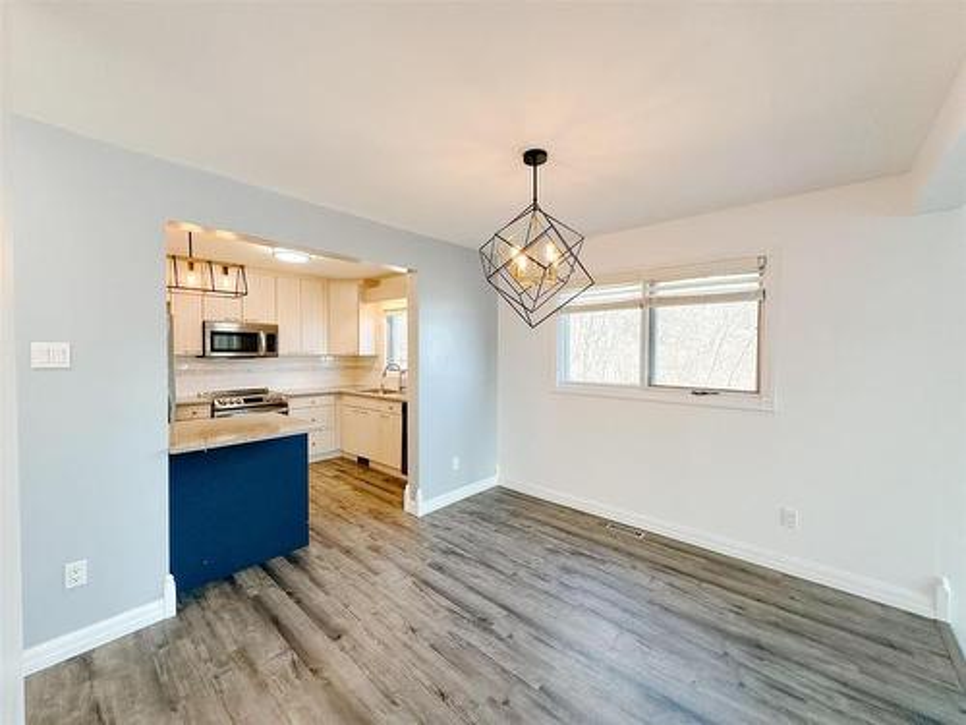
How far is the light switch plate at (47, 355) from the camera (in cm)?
185.5
